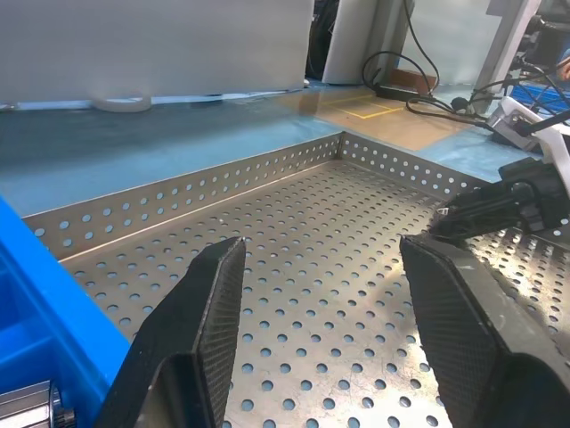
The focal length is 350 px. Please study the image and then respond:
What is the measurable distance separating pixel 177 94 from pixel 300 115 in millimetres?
231

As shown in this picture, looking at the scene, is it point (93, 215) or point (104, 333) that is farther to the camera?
point (93, 215)

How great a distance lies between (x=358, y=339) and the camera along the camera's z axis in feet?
0.717

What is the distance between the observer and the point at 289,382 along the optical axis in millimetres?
185

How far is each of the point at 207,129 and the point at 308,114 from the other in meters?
0.244

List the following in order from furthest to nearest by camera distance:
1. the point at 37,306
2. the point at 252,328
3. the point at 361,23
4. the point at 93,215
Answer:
the point at 361,23
the point at 93,215
the point at 252,328
the point at 37,306

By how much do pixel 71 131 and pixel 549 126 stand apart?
0.518 m

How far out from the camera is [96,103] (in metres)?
0.525

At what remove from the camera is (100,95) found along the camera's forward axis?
534 mm

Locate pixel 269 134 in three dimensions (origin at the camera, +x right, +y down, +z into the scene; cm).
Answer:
(-2.6, -13.0, 55.9)

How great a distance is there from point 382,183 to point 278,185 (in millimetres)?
141

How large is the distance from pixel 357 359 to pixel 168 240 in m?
0.168

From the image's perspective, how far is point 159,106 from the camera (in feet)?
1.963

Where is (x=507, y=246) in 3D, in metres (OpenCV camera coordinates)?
(0.218, 0.031, 0.342)

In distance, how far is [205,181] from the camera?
1.053ft

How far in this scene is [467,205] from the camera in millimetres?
319

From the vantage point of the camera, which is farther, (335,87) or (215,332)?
(335,87)

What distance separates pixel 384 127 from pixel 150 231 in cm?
53.9

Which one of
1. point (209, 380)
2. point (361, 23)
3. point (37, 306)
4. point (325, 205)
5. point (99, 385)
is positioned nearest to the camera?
point (209, 380)

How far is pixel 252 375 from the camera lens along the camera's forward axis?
18.6cm

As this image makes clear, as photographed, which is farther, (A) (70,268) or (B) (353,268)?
(B) (353,268)

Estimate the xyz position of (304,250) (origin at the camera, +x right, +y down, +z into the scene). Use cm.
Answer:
(1.5, 2.9, 29.4)

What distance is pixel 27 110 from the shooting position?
1.582 feet
